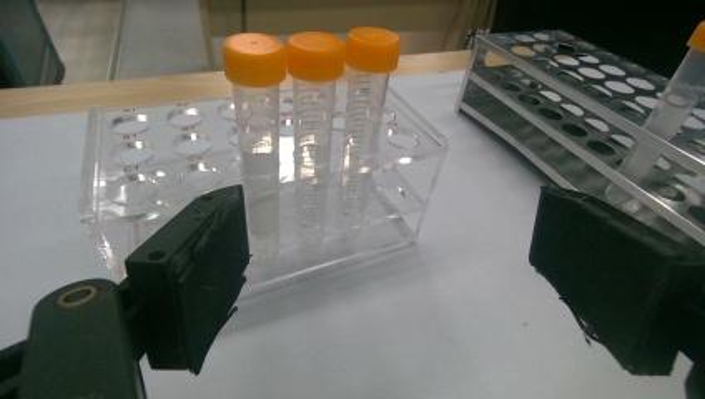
> Okay, pixel [542, 353] versus pixel [662, 30]: which one's closer to the camera?
pixel [542, 353]
> Given 60 centimetres, is pixel [526, 122] nearer the camera than that? True or false?
True
> Give me the range from the camera to pixel [265, 379]. (Unit: cm)
The depth is 15.6 centimetres.
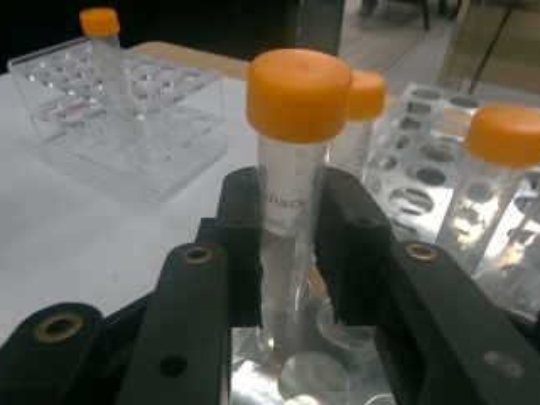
> Okay, the metal rack seen at [426, 178] versus pixel [390, 130]: which one's closer to the camera?
the metal rack seen at [426, 178]
> Given 60 centimetres, is pixel [39, 167] nearer the camera than that? True or false?
True
> Give me the range from the camera to pixel [154, 264]. (Unit: cm)
The depth is 22.7 centimetres.
